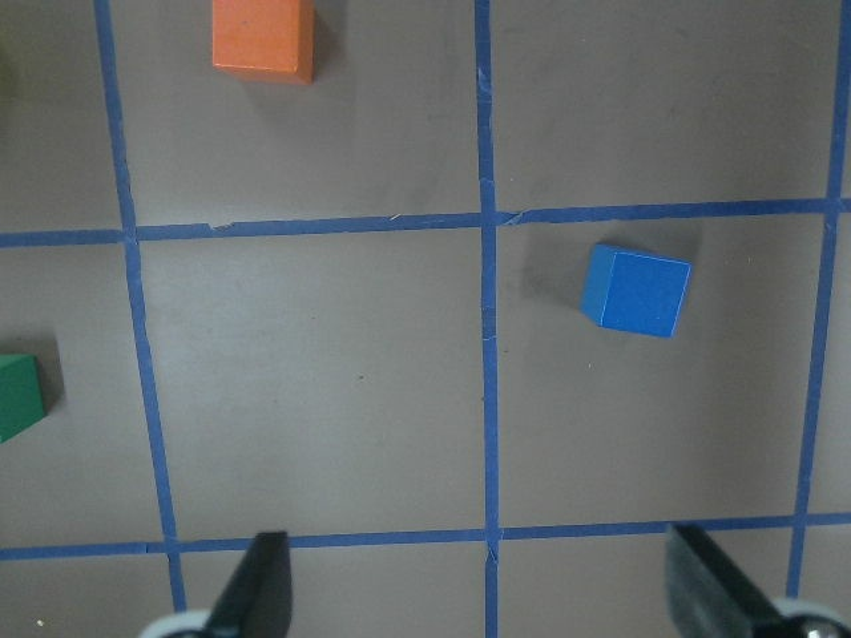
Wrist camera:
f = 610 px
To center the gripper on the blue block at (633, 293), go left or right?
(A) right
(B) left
(A) right
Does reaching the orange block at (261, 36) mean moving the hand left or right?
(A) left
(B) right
(A) left
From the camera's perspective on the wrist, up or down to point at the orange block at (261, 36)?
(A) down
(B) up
(B) up
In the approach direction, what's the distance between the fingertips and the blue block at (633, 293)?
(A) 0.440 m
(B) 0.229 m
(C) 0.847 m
(B) 0.229 m
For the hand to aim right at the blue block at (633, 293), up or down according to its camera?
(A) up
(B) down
(A) up
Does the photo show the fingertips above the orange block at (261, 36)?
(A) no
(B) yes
(A) no
